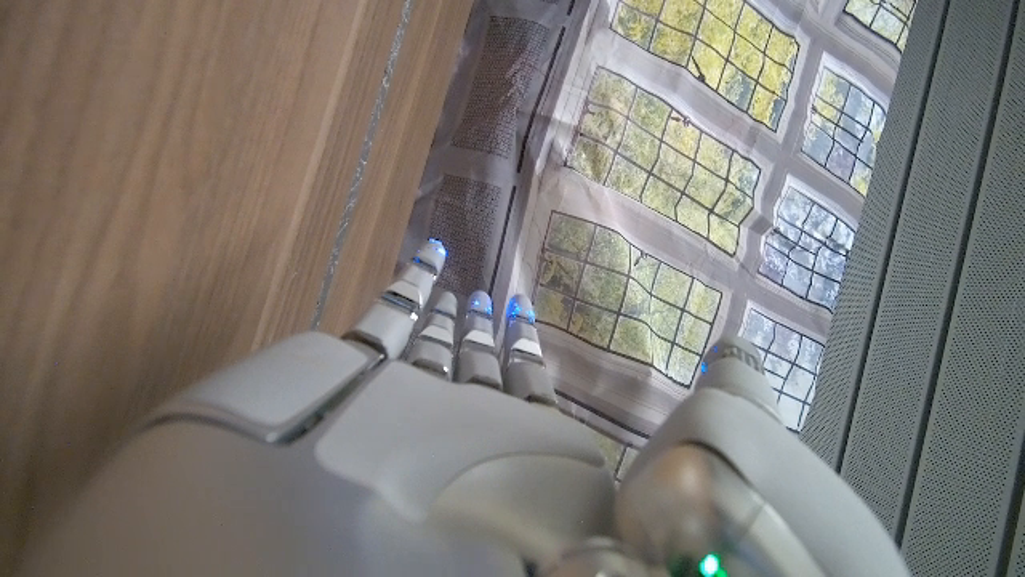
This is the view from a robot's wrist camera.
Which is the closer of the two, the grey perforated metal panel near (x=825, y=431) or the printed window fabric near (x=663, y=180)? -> printed window fabric
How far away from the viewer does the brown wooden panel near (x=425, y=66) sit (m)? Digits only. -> 0.417
